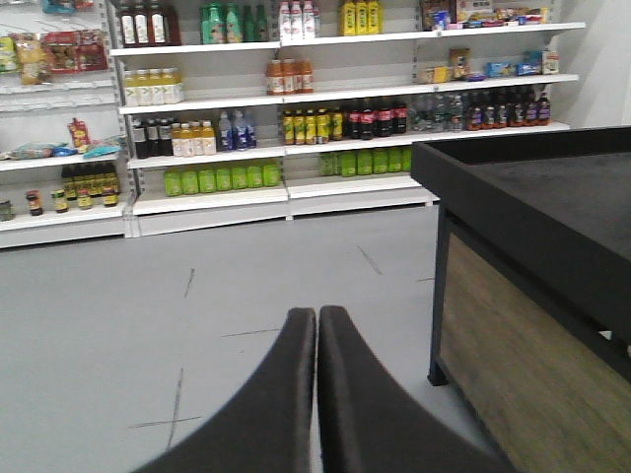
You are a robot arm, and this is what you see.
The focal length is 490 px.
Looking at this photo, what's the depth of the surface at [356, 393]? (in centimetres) 7.9 centimetres
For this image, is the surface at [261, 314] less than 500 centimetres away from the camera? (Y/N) Y
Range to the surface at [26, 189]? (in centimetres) 295.4 centimetres
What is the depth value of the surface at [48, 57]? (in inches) 107.7 inches
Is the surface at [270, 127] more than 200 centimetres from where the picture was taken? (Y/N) Y
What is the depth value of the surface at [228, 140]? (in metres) 2.821 metres
